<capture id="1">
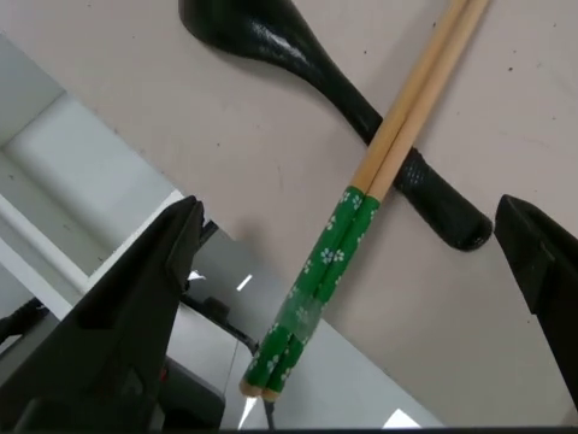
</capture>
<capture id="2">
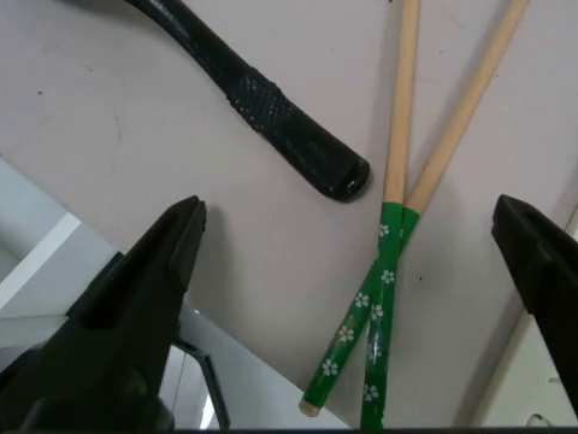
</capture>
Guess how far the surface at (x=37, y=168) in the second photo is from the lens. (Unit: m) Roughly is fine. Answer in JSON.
{"answer_m": 0.15}
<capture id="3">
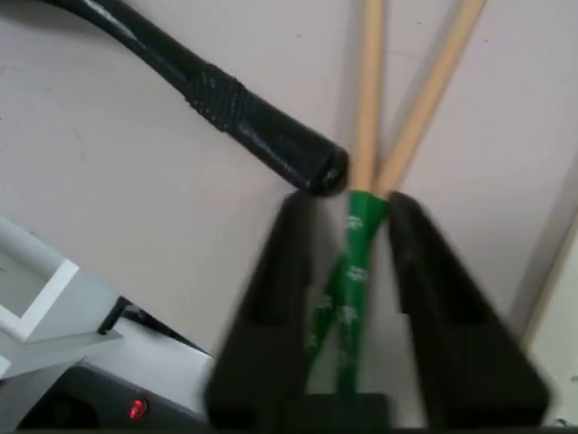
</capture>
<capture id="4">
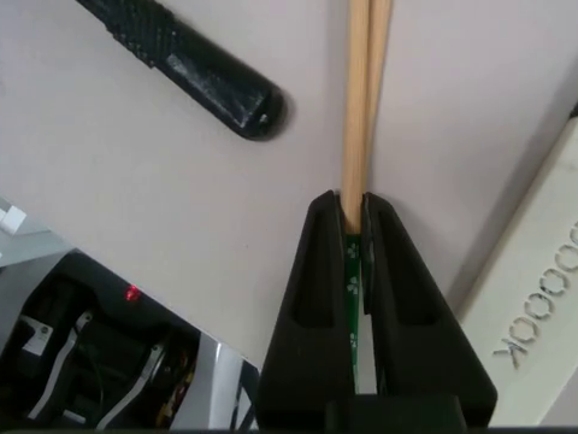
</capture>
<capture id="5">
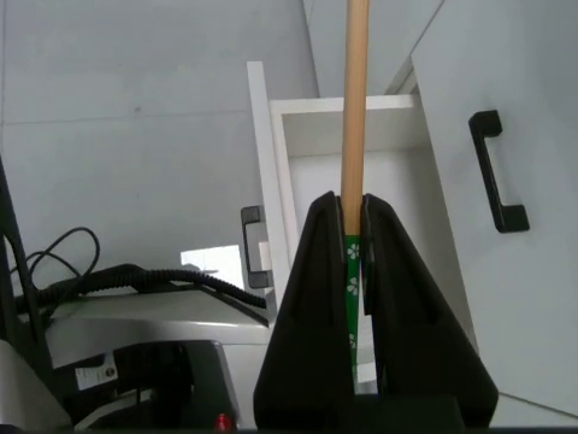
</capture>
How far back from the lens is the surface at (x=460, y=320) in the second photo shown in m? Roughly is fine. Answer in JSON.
{"answer_m": 0.15}
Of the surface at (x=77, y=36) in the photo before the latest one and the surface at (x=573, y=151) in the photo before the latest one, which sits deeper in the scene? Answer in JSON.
{"answer": "surface at (x=77, y=36) in the photo before the latest one"}
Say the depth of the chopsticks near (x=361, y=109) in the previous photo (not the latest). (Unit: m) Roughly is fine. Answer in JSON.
{"answer_m": 0.12}
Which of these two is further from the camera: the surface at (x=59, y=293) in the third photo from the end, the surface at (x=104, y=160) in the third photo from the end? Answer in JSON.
{"answer": "surface at (x=59, y=293) in the third photo from the end"}
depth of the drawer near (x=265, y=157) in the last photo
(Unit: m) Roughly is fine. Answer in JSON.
{"answer_m": 0.41}
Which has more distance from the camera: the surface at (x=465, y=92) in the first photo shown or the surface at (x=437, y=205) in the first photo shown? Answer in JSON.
{"answer": "surface at (x=465, y=92) in the first photo shown"}
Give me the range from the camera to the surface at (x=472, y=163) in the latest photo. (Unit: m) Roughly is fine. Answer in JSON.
{"answer_m": 0.36}
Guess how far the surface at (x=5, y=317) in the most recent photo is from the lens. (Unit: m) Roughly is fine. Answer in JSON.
{"answer_m": 0.25}
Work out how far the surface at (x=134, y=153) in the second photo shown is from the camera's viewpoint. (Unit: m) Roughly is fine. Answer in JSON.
{"answer_m": 0.15}
